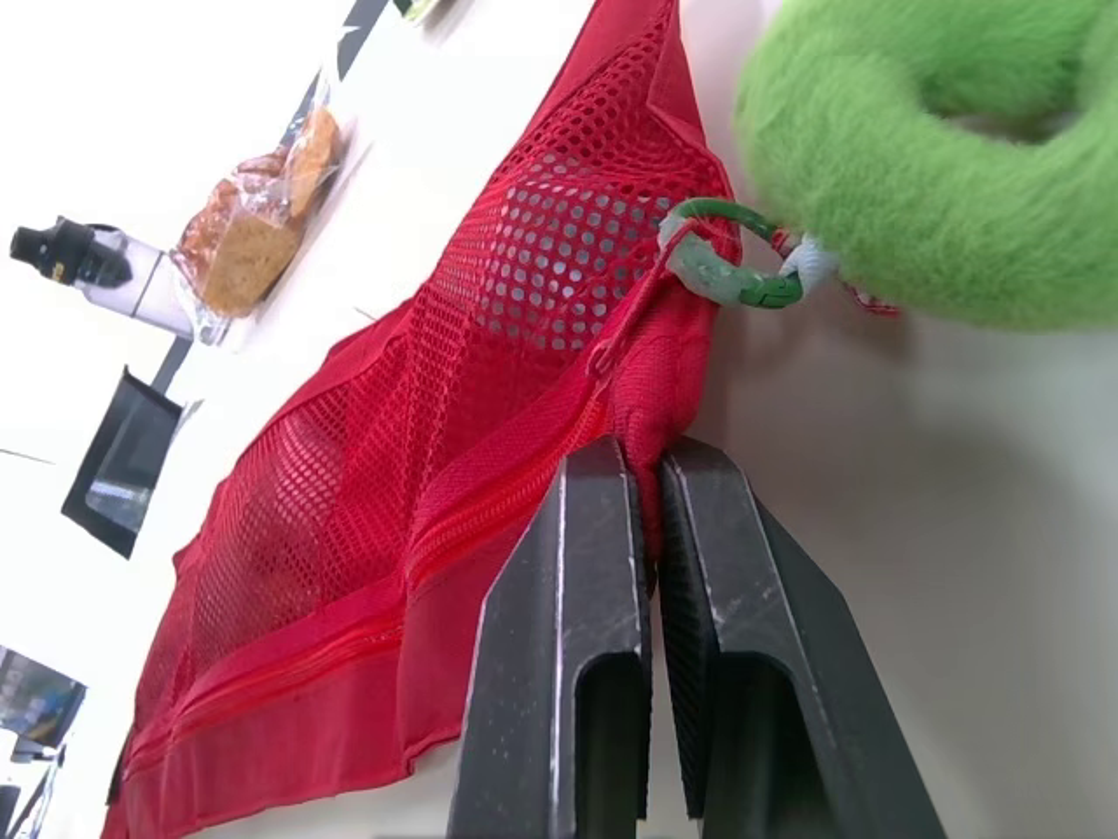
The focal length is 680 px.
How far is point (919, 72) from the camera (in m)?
0.08
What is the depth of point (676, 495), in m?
0.07
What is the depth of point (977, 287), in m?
0.07
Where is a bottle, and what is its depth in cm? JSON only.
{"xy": [123, 275], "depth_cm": 68.0}
